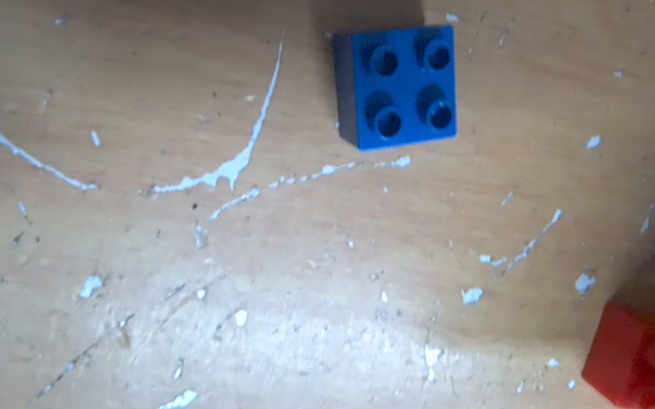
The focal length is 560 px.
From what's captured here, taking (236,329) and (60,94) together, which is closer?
(60,94)

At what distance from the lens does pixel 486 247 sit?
0.208 m

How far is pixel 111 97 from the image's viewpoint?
6.11 inches

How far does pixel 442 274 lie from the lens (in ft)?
0.673

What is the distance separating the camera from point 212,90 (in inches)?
6.41

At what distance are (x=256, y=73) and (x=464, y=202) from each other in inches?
3.38

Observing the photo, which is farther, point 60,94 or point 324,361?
point 324,361

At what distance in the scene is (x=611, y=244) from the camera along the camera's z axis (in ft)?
0.739

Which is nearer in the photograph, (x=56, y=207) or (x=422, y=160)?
(x=56, y=207)

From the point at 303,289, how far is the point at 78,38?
0.100 m

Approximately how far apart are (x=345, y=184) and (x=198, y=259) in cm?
5.2

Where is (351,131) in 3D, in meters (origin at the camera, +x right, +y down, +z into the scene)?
(0.007, -0.021, 0.166)

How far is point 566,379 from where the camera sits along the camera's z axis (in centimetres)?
23.7

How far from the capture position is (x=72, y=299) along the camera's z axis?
16.8cm

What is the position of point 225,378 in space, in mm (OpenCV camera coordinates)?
(-34, 53, 191)

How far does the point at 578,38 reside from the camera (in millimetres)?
195
